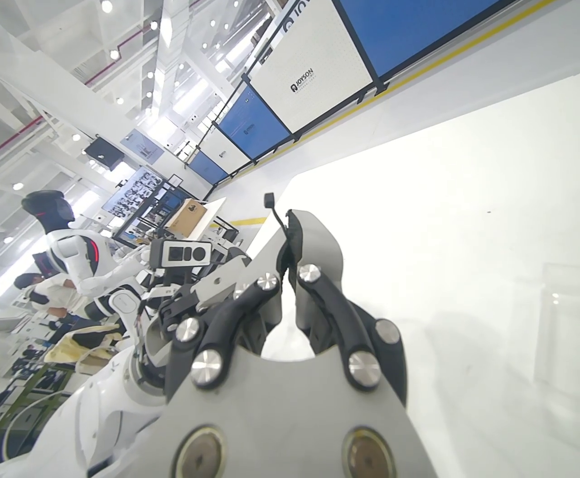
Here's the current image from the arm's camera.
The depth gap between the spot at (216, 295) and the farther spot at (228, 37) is 420.8 cm.
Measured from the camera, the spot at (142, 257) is 128.0 cm away.
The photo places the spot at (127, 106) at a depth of 439.1 cm.
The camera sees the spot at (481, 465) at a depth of 15.2 cm.
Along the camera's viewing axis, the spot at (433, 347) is 21.3 cm out.
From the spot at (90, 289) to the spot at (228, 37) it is 551.6 cm.
